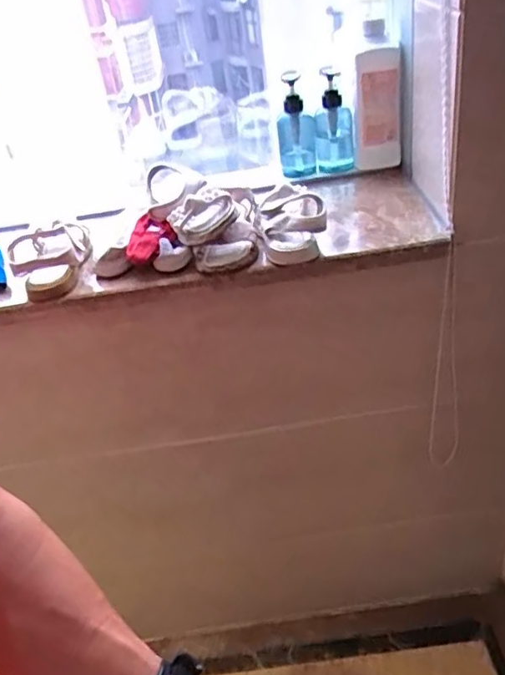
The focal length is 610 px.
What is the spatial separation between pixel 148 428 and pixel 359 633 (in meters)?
0.670

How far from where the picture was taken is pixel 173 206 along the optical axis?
750mm

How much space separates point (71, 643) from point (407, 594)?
1034 millimetres

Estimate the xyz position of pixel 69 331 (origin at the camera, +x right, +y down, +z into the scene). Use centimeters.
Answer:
(-24.6, -0.9, 81.2)

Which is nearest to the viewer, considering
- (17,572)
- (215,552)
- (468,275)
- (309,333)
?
(17,572)

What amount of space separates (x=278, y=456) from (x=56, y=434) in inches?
14.74

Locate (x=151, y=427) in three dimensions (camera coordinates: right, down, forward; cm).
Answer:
(-15.3, 13.6, 92.1)

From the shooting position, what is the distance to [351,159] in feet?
2.968

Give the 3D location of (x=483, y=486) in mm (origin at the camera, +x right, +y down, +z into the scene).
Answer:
(407, 262, 1078)

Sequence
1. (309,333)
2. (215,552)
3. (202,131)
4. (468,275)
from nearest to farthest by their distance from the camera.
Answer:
(468,275)
(309,333)
(202,131)
(215,552)

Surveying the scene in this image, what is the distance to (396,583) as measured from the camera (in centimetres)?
124.8

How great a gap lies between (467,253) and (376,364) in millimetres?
247

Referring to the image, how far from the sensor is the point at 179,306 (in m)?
0.777

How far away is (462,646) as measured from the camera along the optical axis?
1135mm

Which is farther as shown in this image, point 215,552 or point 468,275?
point 215,552

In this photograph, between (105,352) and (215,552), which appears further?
(215,552)

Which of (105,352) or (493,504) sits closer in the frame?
(105,352)

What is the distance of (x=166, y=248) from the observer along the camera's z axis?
74.9cm

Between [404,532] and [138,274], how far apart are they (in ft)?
2.535

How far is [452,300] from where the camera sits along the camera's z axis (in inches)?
32.97

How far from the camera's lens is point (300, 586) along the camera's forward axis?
1.217m

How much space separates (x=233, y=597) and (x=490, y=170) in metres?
0.894

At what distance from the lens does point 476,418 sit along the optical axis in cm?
98.5
